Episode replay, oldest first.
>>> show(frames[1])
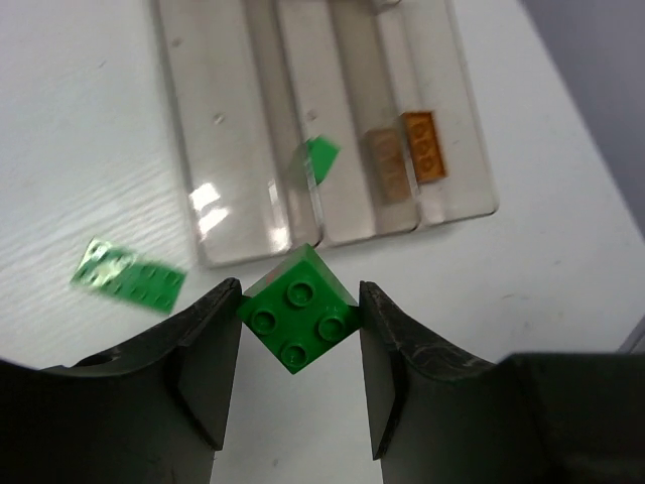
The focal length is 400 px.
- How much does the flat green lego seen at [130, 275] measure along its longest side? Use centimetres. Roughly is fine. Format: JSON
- {"answer_cm": 7}
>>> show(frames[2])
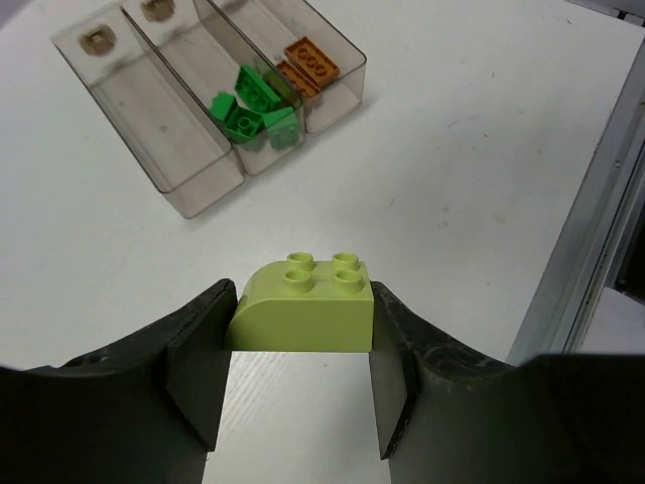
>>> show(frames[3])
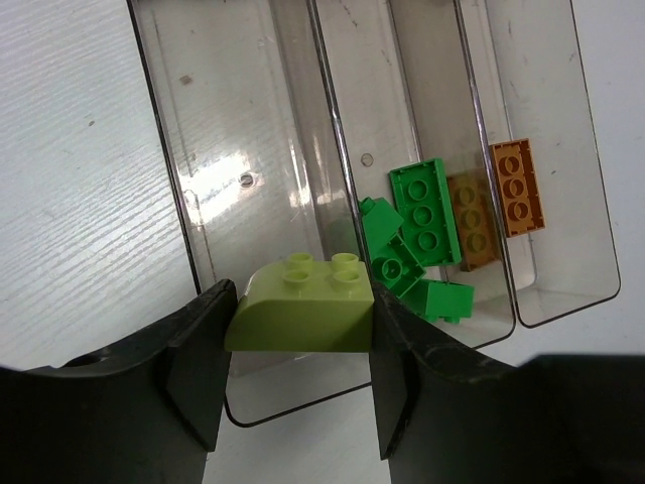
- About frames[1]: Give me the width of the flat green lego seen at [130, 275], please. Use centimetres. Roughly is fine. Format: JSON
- {"answer_cm": 3}
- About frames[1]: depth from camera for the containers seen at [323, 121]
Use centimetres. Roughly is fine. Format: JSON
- {"answer_cm": 34}
